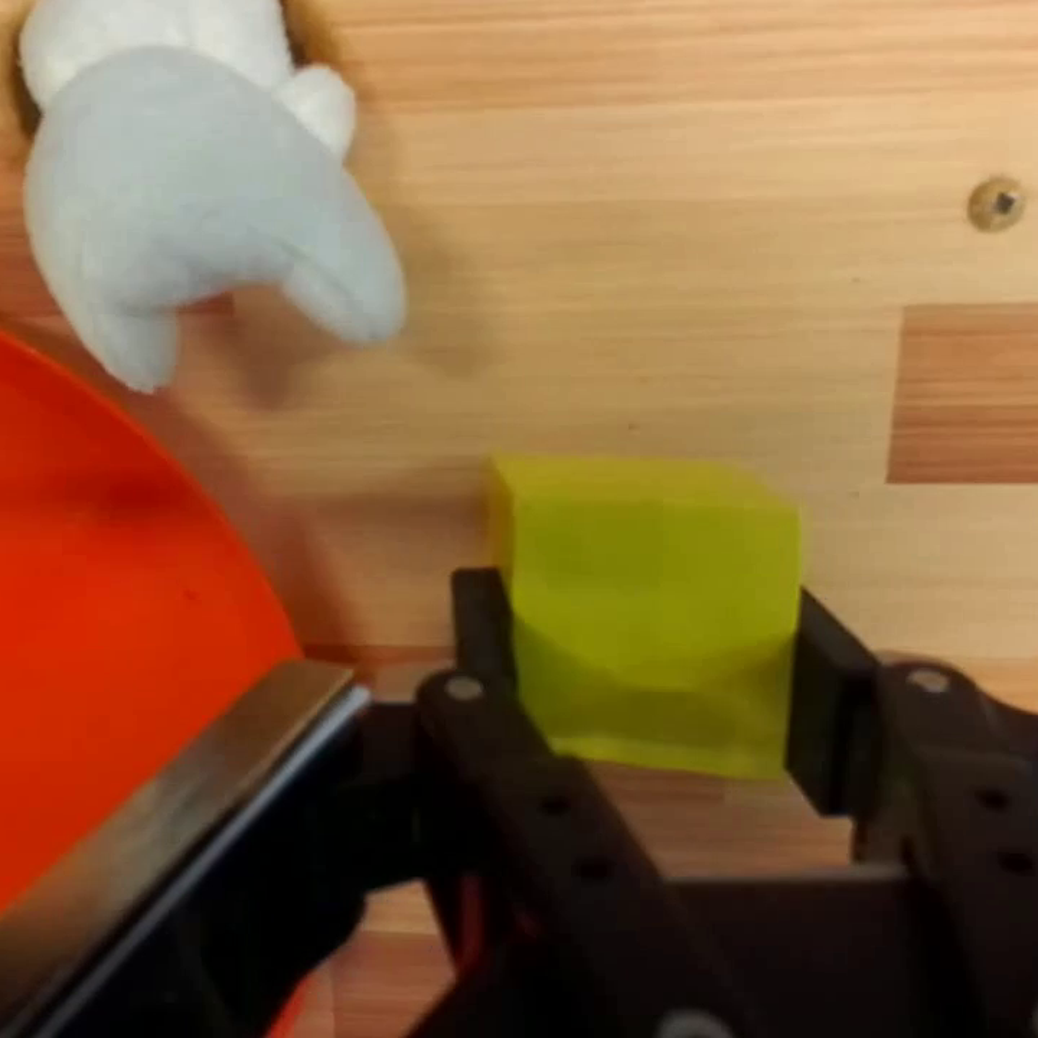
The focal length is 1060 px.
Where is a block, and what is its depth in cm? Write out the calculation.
Position in the image: (645, 545)
Opposite edges: (512, 607), (794, 623)
Size in the image = √((794 - 512)² + (623 - 607)²) = 282 px
Real size ≈ 3.9 cm
Distance from the camera = focal length × real size / size in the image = 1060 × 3.9 / 282 = 14.7 cm
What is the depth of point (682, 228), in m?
0.180
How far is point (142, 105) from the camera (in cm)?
13.5
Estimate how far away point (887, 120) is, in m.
0.173
